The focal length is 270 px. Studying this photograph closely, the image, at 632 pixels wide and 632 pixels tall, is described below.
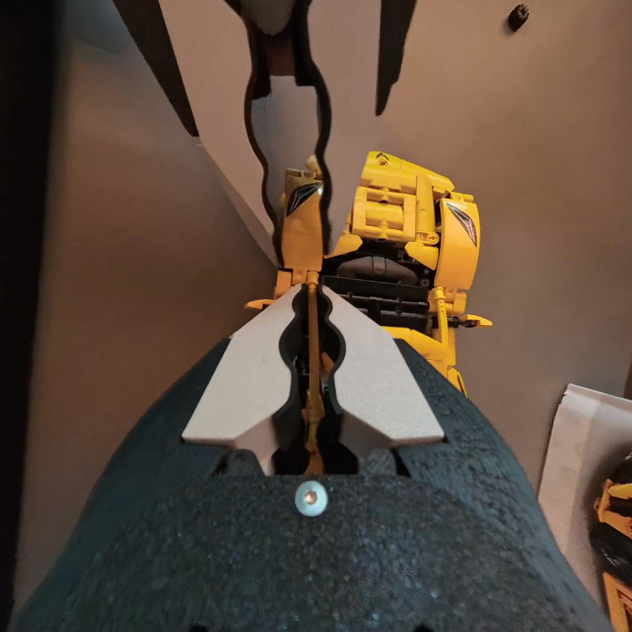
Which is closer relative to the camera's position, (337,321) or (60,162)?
(337,321)

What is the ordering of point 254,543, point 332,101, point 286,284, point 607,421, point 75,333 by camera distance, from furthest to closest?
1. point 607,421
2. point 75,333
3. point 286,284
4. point 332,101
5. point 254,543

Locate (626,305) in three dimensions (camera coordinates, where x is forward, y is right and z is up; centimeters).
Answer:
(25.2, 29.4, 1.0)

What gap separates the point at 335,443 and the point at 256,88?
16.8 cm

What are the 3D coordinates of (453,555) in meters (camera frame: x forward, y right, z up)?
(0.043, 0.022, -0.039)

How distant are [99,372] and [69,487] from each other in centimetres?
8.5

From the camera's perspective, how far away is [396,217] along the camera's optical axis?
0.158 meters

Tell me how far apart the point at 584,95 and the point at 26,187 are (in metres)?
0.422

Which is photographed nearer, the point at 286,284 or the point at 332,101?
the point at 332,101

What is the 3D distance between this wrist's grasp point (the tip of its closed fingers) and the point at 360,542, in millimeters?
121

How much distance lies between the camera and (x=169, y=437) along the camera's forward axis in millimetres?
64

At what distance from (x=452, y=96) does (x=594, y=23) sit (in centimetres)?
14.6

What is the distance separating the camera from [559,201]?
0.756ft

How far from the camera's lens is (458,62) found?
0.205 m

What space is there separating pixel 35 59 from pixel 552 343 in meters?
0.426

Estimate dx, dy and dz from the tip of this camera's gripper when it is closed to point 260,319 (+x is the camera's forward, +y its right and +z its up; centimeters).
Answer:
(-4.6, -2.1, -1.7)

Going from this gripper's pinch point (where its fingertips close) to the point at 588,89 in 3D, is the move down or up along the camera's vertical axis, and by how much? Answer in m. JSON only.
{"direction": "up", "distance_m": 0.178}

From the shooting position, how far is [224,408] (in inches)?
2.80

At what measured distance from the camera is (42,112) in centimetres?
16.0

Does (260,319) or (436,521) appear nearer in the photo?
(436,521)

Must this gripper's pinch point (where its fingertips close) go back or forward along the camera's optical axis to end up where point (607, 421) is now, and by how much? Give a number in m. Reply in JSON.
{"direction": "forward", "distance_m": 0.064}

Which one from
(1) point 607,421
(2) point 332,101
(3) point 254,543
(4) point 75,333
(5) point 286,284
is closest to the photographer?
(3) point 254,543

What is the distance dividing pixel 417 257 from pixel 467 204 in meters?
0.048

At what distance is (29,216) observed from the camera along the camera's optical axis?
0.532 feet

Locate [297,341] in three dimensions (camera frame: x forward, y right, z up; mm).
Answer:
(111, -8, -11)

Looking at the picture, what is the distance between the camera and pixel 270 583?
40mm

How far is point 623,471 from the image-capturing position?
0.203 metres
